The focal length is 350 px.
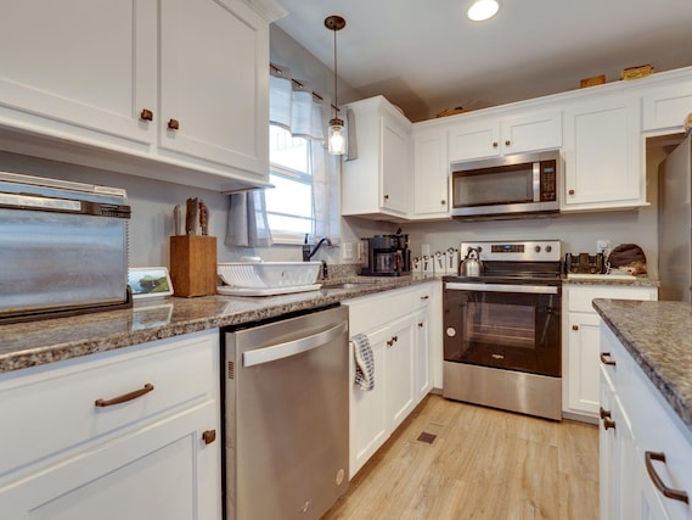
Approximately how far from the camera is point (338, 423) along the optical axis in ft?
4.65

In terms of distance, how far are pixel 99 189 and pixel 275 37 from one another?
156 centimetres

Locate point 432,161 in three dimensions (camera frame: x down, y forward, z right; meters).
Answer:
(-0.83, 2.94, 0.73)

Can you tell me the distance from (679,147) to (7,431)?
10.3 feet

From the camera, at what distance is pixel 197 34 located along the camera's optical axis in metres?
1.34

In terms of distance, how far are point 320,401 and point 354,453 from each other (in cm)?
46

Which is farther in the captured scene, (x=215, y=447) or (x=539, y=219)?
(x=539, y=219)

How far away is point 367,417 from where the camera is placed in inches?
66.9

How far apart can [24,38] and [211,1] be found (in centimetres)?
69

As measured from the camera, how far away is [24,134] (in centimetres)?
100

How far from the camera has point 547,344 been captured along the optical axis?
2.20 meters

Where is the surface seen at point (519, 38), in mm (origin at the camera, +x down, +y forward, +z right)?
(-1430, 2231, 1128)

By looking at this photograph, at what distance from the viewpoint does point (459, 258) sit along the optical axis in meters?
3.08

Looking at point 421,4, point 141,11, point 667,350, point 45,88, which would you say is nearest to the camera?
point 667,350

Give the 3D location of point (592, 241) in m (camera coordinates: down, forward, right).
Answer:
(-0.14, 2.63, 1.90)

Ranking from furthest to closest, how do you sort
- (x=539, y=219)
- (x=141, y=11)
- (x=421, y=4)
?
(x=539, y=219) → (x=421, y=4) → (x=141, y=11)

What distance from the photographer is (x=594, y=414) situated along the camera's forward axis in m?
2.11

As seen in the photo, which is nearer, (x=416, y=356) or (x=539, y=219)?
(x=416, y=356)

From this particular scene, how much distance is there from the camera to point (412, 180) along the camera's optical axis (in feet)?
9.96

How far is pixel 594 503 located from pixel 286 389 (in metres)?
1.46

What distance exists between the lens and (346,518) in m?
1.46

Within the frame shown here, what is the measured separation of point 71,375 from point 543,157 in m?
2.73

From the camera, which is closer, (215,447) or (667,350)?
(667,350)
